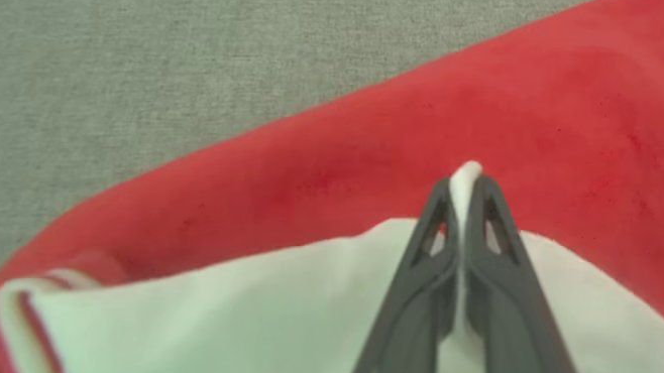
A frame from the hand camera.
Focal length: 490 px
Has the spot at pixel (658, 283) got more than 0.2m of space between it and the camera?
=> no
